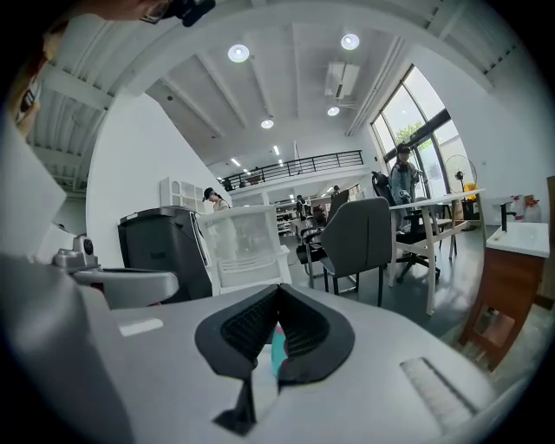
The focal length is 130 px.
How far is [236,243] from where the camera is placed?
2.357 feet

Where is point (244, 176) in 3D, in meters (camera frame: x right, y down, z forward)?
(-1.762, -2.212, 6.303)

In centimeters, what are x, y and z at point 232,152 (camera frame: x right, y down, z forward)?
(-223.8, -330.4, 573.5)

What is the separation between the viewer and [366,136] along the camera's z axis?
163.32 inches

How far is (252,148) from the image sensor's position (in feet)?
18.796

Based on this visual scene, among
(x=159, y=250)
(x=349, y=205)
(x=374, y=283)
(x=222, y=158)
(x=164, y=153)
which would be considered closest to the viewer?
(x=349, y=205)

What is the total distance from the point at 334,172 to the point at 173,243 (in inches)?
224.15

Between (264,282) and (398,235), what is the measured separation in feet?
4.085

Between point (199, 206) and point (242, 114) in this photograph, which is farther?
point (242, 114)

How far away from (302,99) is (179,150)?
4.741 meters

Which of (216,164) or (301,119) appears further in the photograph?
(216,164)

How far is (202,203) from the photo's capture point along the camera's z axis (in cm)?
270.4

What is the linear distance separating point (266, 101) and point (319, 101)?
2.100 m

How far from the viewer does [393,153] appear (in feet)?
10.773

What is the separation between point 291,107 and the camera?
176.02 inches

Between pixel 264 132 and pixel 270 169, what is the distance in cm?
177.2

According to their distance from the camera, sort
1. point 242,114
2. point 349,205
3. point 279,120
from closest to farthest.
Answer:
point 349,205 < point 242,114 < point 279,120

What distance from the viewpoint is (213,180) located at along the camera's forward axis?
3659 mm

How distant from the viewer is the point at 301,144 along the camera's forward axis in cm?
550.6

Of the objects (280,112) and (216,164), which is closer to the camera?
(280,112)

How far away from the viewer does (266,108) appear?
4420mm

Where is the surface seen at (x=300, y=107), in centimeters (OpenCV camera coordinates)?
(88.9, -467.7, 436.9)

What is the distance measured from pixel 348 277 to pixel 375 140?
5263 mm
